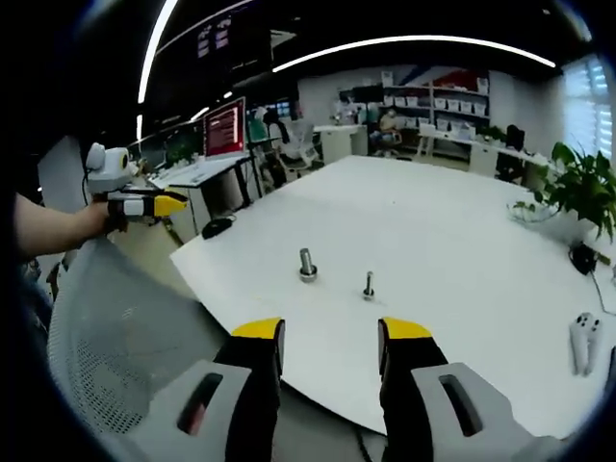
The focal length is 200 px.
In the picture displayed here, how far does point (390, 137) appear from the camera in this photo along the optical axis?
4184 millimetres

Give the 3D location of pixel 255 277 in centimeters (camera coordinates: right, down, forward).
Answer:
(-14.5, 9.9, 41.2)

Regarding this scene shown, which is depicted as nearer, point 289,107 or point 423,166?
point 423,166

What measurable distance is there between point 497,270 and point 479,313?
0.142m

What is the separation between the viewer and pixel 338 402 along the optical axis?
7.48 inches

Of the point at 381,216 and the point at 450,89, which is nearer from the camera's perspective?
the point at 381,216

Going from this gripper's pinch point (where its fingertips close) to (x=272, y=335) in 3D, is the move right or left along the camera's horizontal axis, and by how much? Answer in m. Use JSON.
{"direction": "left", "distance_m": 0.035}

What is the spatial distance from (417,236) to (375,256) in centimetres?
13.4

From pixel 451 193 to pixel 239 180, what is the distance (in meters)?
0.983

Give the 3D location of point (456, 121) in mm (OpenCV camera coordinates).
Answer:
(3360, -2767, 3790)

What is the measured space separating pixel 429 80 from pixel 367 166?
513.0cm

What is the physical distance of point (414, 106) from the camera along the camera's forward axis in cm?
434.3

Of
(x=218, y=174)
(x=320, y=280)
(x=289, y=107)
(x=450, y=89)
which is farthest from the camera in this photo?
(x=289, y=107)

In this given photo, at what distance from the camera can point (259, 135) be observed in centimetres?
211.1

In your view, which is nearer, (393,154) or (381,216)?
(381,216)

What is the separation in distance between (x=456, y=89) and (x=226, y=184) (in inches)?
217.46

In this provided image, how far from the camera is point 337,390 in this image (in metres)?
0.207

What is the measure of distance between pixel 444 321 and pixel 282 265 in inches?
13.50

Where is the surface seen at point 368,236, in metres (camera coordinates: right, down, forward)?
(0.111, 0.012, 0.499)

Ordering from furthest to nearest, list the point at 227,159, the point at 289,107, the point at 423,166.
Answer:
1. the point at 289,107
2. the point at 423,166
3. the point at 227,159

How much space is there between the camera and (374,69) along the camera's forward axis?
431.1cm

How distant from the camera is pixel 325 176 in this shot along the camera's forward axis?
948mm

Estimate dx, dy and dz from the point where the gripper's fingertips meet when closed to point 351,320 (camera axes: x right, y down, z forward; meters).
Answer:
(0.034, 0.088, 0.175)

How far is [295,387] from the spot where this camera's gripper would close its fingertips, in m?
0.183

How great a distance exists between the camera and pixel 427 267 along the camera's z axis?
38.0 cm

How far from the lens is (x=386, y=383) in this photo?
2.44 inches

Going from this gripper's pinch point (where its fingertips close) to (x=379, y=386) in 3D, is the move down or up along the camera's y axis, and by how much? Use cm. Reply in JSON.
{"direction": "down", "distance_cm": 14.8}
